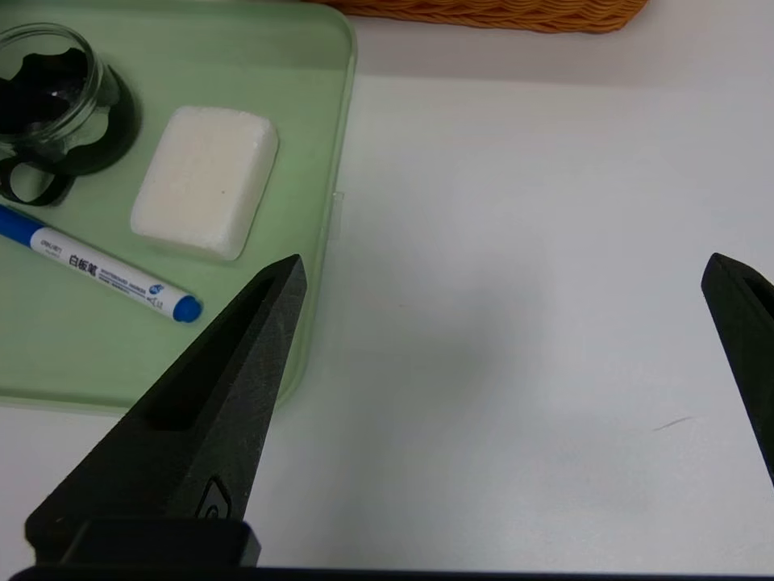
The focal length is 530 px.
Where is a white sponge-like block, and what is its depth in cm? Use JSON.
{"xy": [204, 184], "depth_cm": 28.9}
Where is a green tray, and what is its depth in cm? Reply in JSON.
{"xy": [46, 340], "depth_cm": 29.6}
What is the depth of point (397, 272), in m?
0.30
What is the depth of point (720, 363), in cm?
28.3
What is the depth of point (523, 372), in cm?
28.5
